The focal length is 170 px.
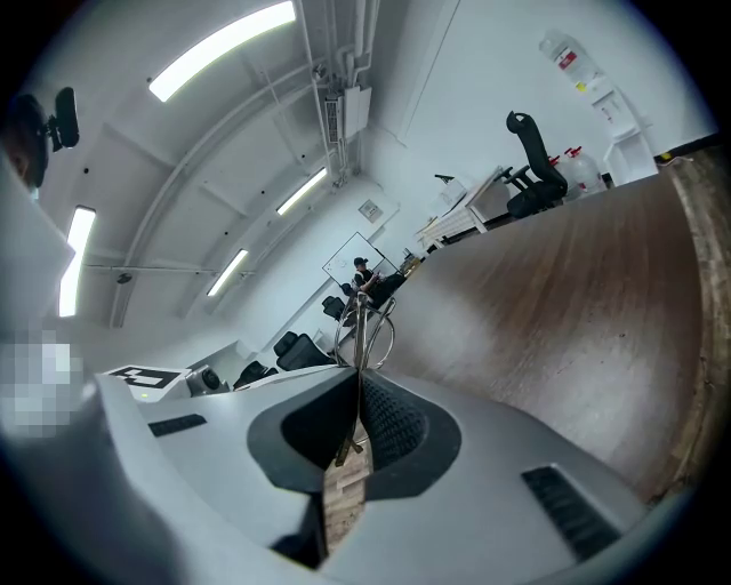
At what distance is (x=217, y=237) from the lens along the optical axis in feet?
8.63

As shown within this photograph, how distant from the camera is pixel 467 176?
206.8cm

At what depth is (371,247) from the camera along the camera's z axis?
12.489ft

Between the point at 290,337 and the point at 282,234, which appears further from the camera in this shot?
the point at 282,234

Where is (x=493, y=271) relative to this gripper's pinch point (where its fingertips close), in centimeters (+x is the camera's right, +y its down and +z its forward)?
(38.7, -9.6, 31.9)

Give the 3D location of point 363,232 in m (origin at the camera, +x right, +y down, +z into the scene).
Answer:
(0.055, -1.361, 4.248)

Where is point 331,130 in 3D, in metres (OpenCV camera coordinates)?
(-0.466, -2.443, 2.154)

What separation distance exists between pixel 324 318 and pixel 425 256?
117.34 inches

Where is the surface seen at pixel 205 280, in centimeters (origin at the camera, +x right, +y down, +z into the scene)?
(-322.8, -12.2, 285.2)

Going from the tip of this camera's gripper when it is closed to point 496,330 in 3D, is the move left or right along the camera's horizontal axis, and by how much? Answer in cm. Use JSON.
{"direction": "right", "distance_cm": 27.5}

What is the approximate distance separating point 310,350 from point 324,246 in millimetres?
2823

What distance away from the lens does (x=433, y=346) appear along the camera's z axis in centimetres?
42.0

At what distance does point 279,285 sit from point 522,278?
14.892 ft

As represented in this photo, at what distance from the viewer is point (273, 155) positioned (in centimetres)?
229.2

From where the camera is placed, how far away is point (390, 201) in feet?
13.96

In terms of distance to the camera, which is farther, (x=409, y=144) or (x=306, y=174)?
(x=306, y=174)

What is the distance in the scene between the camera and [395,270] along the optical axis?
3.90m

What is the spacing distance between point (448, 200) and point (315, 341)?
4104 millimetres

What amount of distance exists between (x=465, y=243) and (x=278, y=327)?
4539mm

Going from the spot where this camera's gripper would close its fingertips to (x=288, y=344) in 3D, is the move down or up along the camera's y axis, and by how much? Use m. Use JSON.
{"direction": "down", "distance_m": 0.677}

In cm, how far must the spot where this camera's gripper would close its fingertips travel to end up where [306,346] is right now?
214.3

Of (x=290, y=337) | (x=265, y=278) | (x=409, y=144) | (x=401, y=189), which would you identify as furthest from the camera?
(x=265, y=278)

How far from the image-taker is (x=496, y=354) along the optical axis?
0.25 m

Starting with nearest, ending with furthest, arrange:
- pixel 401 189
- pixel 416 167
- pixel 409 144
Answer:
1. pixel 409 144
2. pixel 416 167
3. pixel 401 189

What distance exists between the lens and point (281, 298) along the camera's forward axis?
163.71 inches

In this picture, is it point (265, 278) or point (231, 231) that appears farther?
point (265, 278)
